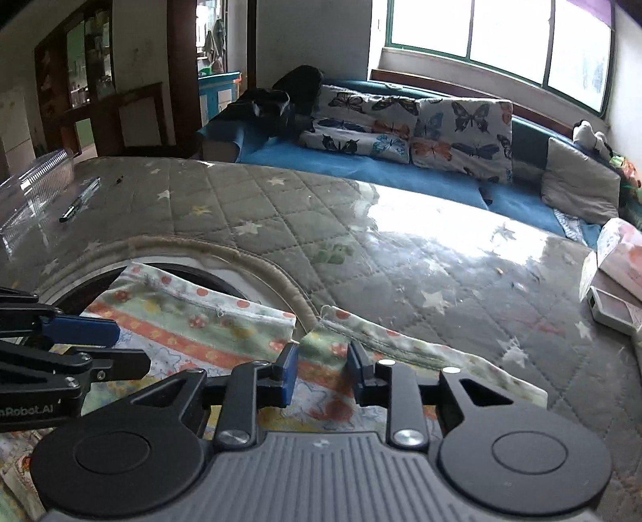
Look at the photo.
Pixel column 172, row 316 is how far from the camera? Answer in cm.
19.4

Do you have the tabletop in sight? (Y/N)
Y

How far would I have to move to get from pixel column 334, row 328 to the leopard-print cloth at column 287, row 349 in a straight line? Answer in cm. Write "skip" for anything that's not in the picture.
skip

